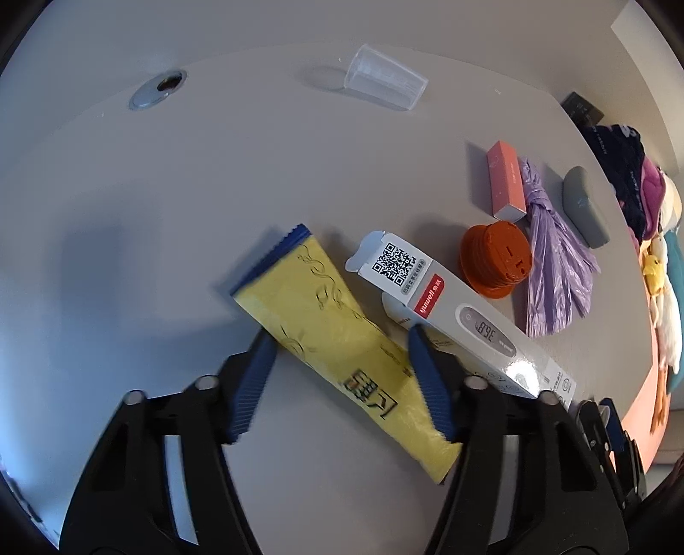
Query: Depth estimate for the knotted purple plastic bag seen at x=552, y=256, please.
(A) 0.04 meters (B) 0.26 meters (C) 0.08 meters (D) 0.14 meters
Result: D
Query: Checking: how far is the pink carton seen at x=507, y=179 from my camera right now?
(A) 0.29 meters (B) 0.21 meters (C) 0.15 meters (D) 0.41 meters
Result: C
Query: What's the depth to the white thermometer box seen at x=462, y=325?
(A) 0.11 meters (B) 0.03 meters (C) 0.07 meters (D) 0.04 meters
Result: A
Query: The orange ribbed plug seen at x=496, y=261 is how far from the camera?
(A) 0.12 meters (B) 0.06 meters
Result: A
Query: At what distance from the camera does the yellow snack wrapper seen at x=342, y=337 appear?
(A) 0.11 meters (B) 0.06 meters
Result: A
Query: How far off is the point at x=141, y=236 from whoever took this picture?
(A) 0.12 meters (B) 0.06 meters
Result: A
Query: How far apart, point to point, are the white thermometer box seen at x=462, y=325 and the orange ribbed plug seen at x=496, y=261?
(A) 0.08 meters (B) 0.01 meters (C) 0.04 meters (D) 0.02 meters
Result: C
